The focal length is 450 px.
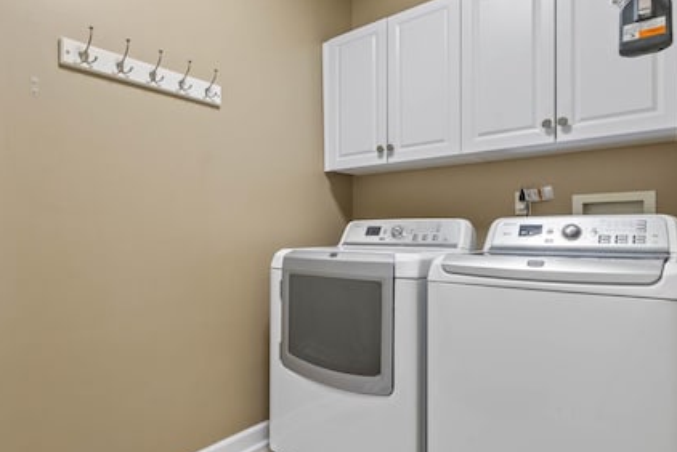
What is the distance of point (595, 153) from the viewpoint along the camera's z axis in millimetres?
2114

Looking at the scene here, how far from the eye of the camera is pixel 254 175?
222cm

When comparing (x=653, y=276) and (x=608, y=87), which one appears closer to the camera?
(x=653, y=276)

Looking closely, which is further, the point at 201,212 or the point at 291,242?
the point at 291,242

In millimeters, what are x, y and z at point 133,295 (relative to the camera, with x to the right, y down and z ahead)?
(-803, 274, 1704)

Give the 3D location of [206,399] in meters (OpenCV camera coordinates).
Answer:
(-0.59, 0.78, 1.96)

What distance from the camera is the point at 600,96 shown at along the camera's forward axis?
72.6 inches

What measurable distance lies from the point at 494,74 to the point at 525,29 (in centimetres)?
20

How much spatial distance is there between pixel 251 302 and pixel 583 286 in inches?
55.6

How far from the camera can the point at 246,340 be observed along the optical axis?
7.06 ft

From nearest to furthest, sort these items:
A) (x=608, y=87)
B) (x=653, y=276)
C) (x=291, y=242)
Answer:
(x=653, y=276)
(x=608, y=87)
(x=291, y=242)

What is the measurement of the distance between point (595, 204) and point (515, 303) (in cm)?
95

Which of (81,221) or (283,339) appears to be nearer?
(81,221)

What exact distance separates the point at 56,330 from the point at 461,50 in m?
2.03

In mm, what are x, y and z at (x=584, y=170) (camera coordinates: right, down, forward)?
(1086, -243, 2140)

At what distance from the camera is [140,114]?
1745 mm

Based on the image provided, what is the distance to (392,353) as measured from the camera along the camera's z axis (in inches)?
65.4

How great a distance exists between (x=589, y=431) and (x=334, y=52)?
2145 mm

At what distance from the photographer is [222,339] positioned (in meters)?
2.04

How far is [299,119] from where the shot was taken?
2487 mm

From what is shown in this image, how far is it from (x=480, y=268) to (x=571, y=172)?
0.97 metres

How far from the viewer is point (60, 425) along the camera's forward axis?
1.48m

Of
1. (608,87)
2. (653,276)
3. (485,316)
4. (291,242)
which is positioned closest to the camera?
(653,276)
